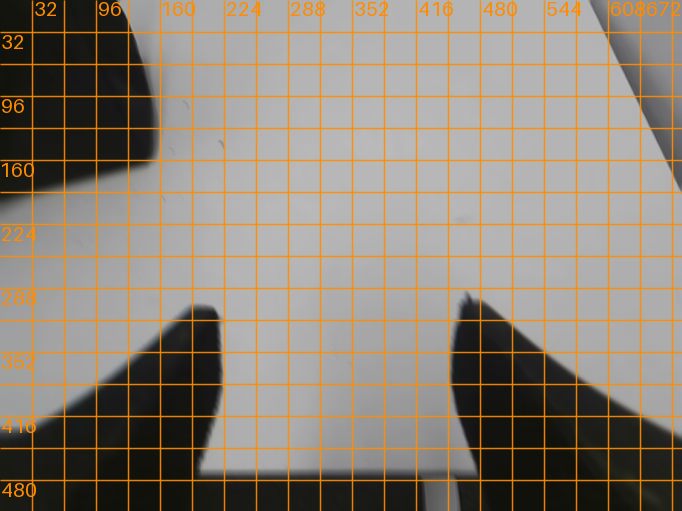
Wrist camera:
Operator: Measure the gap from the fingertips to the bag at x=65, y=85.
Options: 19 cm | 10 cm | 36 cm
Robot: 36 cm
